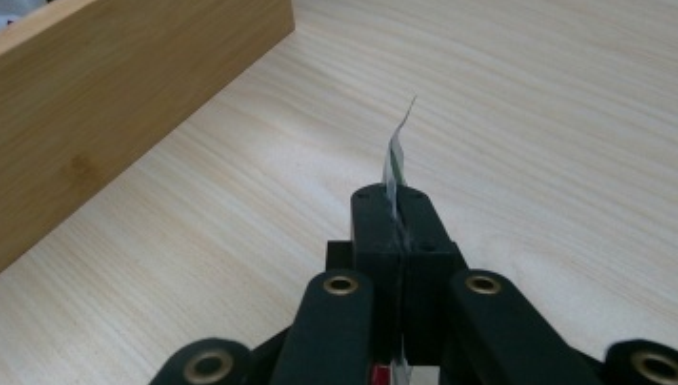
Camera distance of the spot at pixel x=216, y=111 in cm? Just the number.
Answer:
22.2
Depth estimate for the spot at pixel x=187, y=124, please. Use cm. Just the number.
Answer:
21.8
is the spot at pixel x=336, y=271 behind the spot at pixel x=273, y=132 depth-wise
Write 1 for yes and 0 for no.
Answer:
0
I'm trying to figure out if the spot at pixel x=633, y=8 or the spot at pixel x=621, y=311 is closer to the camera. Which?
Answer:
spot at pixel x=621, y=311
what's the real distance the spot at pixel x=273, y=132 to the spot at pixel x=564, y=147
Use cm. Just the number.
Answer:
14.6
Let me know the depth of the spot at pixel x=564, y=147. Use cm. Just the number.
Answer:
20.2
